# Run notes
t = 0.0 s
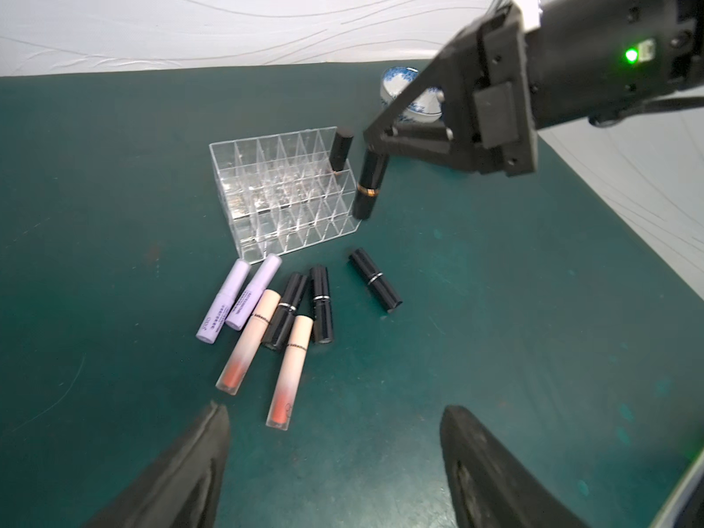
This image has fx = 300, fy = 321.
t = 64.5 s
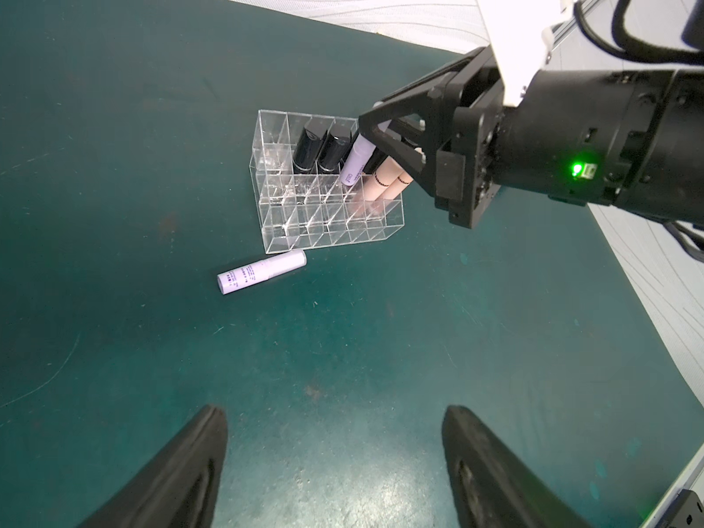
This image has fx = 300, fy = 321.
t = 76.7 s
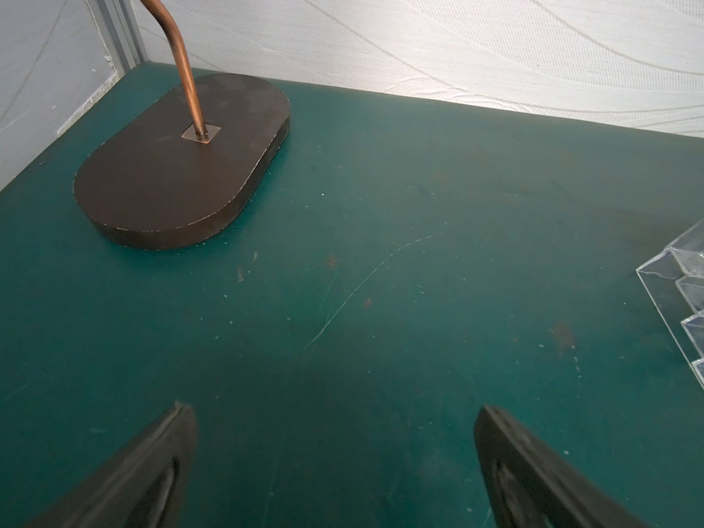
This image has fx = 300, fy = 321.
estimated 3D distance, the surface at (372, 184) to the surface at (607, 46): 318 millimeters.
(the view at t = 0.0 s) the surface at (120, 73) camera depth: 384 millimeters.
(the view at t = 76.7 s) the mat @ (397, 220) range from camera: 238 millimeters.
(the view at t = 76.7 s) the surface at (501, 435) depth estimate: 85 millimeters.
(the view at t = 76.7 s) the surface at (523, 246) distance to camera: 241 millimeters.
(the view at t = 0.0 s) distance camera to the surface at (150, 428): 226 millimeters.
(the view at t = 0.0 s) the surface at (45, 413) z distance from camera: 211 millimeters.
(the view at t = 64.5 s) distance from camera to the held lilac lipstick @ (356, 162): 231 millimeters.
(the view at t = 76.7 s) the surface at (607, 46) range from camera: 336 millimeters.
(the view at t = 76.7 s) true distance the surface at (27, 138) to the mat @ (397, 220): 328 millimeters.
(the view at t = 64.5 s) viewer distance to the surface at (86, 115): 245 millimeters.
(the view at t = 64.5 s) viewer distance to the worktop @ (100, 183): 234 millimeters.
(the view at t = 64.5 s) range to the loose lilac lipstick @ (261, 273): 259 millimeters.
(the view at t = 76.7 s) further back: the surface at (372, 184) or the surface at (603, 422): The surface at (372, 184).
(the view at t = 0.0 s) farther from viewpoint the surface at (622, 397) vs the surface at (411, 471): The surface at (622, 397).
